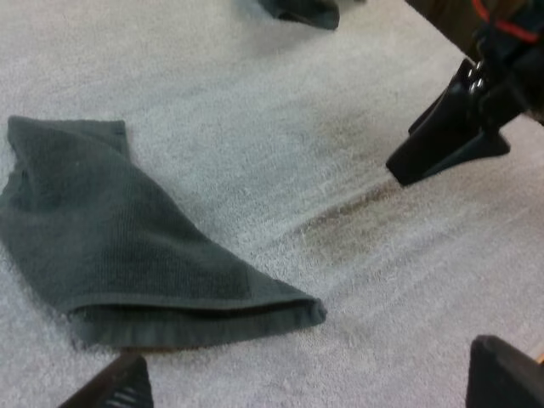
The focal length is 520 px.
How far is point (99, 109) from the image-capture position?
46.8 centimetres

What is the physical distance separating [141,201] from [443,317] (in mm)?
269

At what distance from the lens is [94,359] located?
14.02 inches

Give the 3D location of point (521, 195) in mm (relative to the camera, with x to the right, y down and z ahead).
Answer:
(248, -18, 548)

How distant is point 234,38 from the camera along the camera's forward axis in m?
0.563

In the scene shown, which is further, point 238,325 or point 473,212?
point 473,212

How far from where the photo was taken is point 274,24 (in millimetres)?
593

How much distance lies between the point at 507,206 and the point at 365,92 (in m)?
0.192

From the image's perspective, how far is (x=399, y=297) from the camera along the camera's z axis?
44.4 centimetres

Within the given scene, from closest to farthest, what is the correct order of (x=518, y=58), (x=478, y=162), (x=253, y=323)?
(x=518, y=58) < (x=253, y=323) < (x=478, y=162)

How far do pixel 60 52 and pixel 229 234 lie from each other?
243 millimetres

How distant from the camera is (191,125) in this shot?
48.6 centimetres

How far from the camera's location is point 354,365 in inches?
15.80

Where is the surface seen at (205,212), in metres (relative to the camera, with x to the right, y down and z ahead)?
(-0.068, -0.001, 0.440)

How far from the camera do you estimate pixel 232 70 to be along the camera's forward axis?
53.6cm

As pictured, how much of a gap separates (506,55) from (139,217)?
278 millimetres

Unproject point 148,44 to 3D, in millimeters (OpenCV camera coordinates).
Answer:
(-137, -169, 525)

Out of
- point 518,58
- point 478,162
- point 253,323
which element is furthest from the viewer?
point 478,162

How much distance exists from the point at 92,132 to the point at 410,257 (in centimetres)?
30.1

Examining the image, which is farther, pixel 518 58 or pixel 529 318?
pixel 529 318

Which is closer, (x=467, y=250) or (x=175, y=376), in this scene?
(x=175, y=376)

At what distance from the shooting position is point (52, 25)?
0.506 m

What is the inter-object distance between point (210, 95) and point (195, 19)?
108 mm
